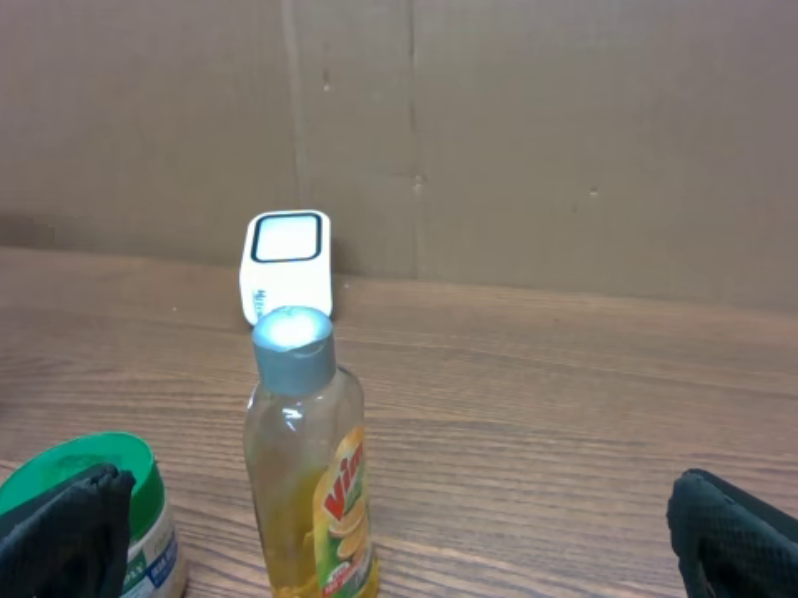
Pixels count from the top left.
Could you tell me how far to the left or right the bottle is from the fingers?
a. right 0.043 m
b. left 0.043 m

b.

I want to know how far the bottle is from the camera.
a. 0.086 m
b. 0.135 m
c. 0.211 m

c.

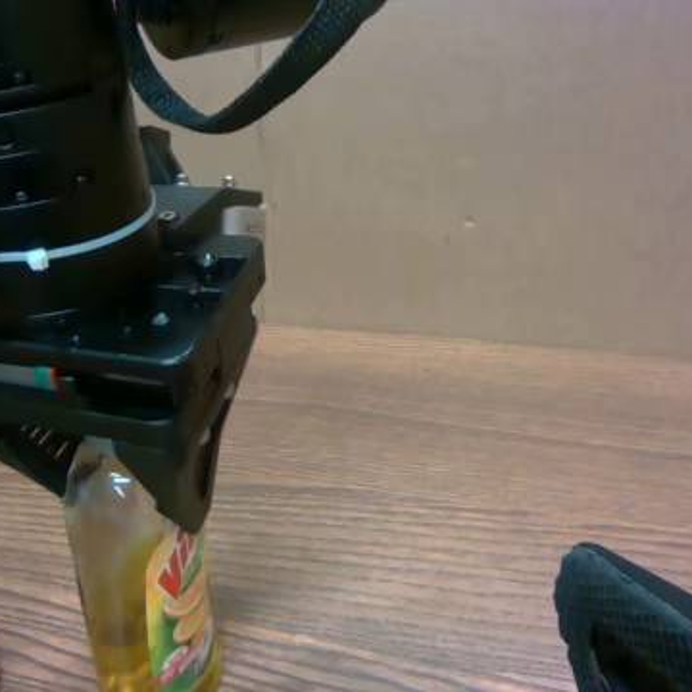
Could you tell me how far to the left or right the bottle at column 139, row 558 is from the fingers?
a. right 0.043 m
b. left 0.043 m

b.

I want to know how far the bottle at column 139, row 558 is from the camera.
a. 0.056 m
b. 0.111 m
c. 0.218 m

c.

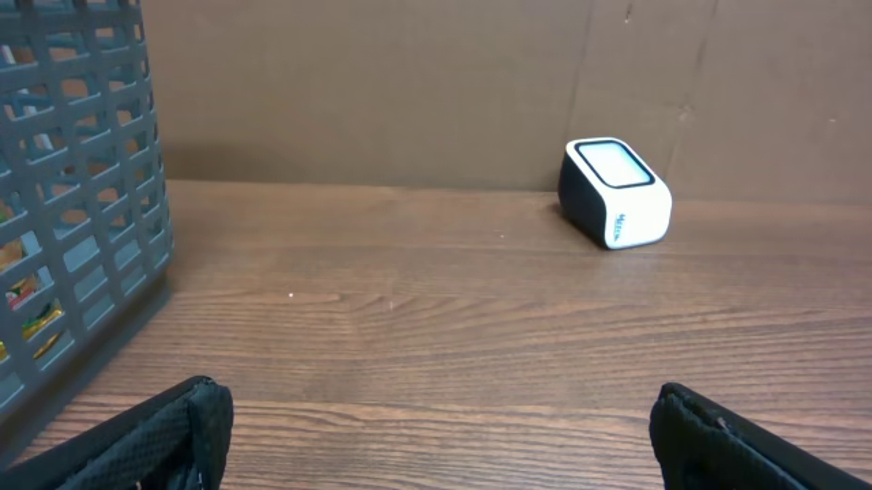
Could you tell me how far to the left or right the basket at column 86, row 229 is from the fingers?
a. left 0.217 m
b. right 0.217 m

a.

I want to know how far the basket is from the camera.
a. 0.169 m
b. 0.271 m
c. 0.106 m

b.

